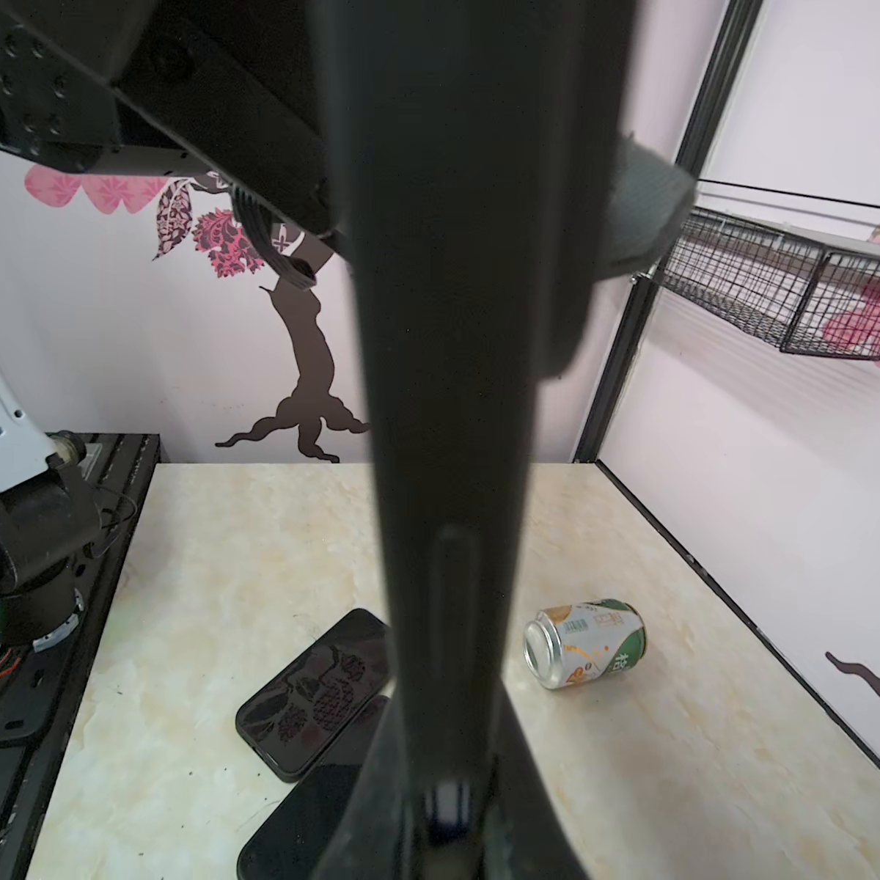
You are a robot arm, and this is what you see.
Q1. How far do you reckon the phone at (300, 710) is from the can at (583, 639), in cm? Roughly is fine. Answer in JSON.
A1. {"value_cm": 26}

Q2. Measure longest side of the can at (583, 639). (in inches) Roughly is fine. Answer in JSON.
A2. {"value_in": 5}

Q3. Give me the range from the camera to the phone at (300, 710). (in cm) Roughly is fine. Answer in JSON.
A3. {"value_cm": 41}

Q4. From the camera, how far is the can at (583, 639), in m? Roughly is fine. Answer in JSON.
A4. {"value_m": 0.46}

